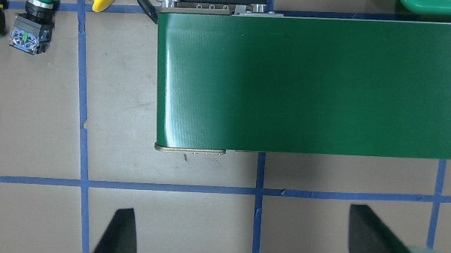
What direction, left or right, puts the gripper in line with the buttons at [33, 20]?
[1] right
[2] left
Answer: 2
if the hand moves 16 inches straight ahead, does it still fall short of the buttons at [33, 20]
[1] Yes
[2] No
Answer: 2
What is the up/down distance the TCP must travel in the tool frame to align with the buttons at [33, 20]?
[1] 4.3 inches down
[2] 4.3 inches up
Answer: 2
